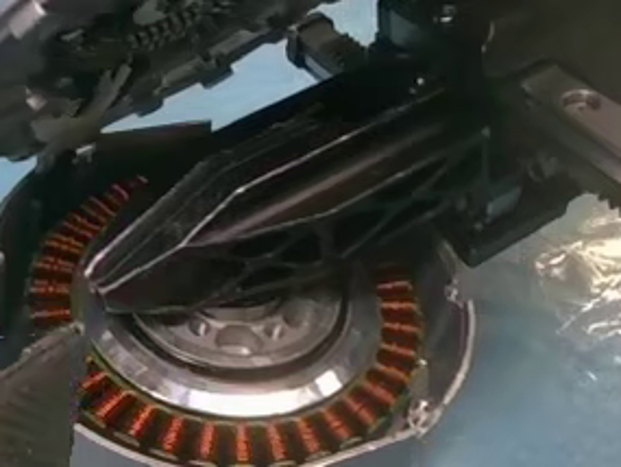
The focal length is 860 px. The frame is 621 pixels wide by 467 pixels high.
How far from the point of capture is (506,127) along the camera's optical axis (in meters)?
0.15

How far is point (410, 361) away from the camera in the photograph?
15.4 cm

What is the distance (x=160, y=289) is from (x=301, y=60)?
6.0 cm

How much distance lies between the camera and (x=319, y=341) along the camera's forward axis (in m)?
0.15

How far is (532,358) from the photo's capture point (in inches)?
8.74

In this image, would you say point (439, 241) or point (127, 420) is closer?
point (127, 420)

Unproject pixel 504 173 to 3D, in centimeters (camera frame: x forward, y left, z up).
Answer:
(16.0, -3.6, 1.1)

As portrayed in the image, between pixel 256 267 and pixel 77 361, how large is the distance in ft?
0.17

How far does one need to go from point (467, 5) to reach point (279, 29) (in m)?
0.03

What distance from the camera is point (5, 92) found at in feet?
0.41

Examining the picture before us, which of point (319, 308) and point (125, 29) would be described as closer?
point (125, 29)

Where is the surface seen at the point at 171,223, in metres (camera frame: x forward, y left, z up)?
(0.147, 0.024, 0.002)

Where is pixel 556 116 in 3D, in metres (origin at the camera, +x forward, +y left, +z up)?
(0.136, -0.038, 0.018)

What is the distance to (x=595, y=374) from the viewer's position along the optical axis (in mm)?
222

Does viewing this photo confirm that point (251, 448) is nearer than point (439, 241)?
Yes

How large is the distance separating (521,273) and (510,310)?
0.01 meters

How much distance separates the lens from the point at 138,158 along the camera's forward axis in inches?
6.65

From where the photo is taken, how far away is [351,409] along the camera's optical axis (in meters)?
0.15

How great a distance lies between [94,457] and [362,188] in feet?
0.20

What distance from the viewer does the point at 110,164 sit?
16.6 cm

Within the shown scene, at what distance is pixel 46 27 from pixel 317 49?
6.7 cm
